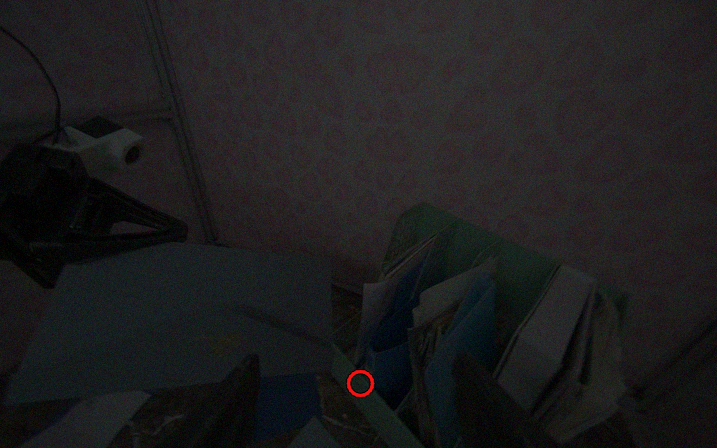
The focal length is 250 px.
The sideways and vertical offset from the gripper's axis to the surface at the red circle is 0.7 cm to the right and 31.8 cm down.
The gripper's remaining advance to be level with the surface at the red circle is 20.0 cm.
